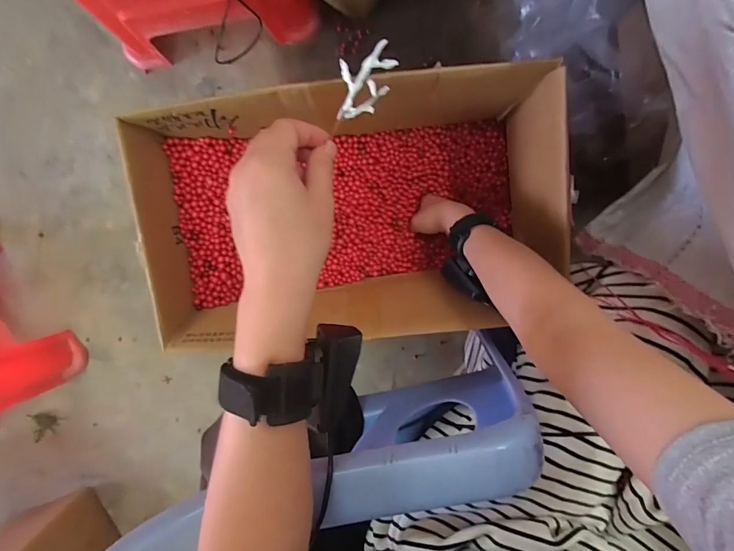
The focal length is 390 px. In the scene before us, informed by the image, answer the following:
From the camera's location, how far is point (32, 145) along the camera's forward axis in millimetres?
826

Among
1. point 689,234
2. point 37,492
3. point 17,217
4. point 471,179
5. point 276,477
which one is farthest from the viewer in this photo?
point 37,492

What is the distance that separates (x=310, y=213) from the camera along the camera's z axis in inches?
8.97

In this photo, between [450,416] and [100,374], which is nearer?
[450,416]

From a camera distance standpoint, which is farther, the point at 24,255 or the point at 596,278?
the point at 24,255

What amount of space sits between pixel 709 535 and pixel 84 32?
1127 mm

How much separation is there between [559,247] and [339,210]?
260 millimetres

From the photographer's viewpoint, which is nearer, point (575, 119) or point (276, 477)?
point (276, 477)

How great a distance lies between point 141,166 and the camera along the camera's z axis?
41.3cm

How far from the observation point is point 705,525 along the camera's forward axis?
164 mm

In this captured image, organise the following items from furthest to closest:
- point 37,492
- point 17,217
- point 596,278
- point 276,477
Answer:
point 37,492 > point 17,217 > point 596,278 > point 276,477

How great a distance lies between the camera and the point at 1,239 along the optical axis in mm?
861

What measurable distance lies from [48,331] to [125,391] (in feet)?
0.694

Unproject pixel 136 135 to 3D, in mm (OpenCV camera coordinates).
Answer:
(-240, -146, 408)

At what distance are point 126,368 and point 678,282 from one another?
1.046 metres

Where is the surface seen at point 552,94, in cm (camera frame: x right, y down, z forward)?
(18.2, -17.7, 38.2)

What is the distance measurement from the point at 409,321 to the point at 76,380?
90.6 cm

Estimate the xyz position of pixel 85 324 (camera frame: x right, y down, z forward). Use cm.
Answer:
(-63.6, 11.1, 88.5)

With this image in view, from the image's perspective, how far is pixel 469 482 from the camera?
0.265 metres

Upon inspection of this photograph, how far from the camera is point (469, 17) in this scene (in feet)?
2.479

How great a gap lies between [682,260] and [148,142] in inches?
21.51

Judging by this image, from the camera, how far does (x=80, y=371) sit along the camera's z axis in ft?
2.973

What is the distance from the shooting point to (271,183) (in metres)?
0.215
